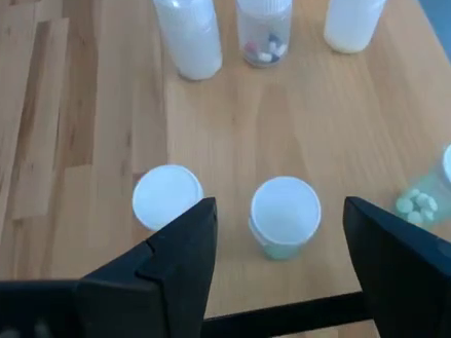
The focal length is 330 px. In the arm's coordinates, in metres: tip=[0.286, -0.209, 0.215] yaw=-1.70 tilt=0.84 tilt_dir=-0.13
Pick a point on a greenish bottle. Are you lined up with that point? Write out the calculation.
Greenish bottle: at (286, 215)
Where the gripper would land if it went straight down: (283, 221)
Gap right in the image ≈ 0.001 m
Gap up in the image ≈ 0.002 m
Image right, in the arm's axes = (cos(yaw), sin(yaw)) = (cos(-1.70), sin(-1.70)) = (-0.129, -0.992)
Image up, in the arm's axes = (-sin(yaw), cos(yaw)) = (0.992, -0.129)
Move = gap right × image right + gap up × image up = 0.001 × (-0.129, -0.992) + 0.002 × (0.992, -0.129) = (0.002, -0.001) m
Goal = tip + move = (0.286, -0.209) + (0.002, -0.001) = (0.288, -0.210) m
Distance to move = √(0.002² + (-0.001)²) = 0.002 m
Lined up (within 0.02 m)? 0.002 < 0.02, so yes
